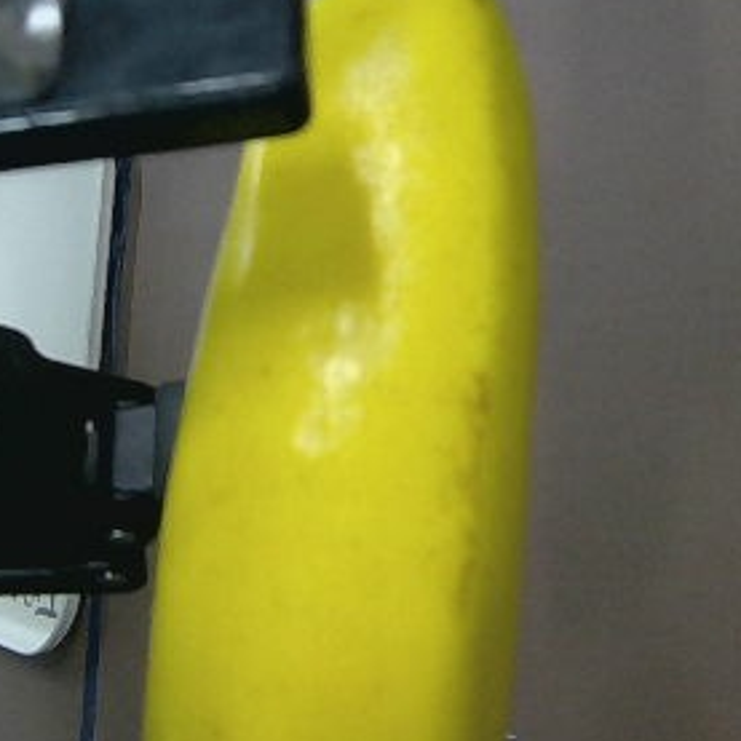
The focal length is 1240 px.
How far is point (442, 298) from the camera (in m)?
0.130
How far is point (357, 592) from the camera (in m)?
0.123
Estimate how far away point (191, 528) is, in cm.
13.7
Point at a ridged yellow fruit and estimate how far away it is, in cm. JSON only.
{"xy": [341, 547], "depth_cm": 12.4}
